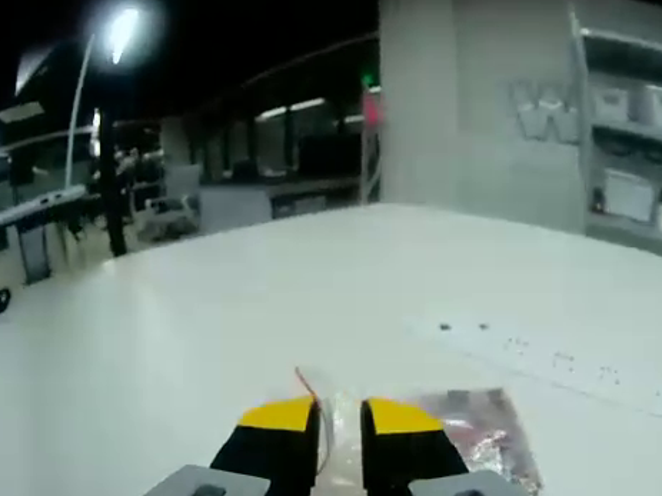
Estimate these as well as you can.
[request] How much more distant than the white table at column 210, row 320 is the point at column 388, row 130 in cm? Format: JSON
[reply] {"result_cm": 214.7}
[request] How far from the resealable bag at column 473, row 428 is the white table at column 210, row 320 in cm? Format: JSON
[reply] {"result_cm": 23.0}
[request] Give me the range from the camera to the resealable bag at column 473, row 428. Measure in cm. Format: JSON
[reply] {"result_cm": 12.9}
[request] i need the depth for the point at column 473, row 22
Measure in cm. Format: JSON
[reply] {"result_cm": 169.9}
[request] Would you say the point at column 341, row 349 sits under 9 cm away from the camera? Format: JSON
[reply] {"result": false}
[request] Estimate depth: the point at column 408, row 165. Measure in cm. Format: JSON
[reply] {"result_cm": 237.5}
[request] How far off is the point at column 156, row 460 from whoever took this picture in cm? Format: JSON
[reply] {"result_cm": 10.9}
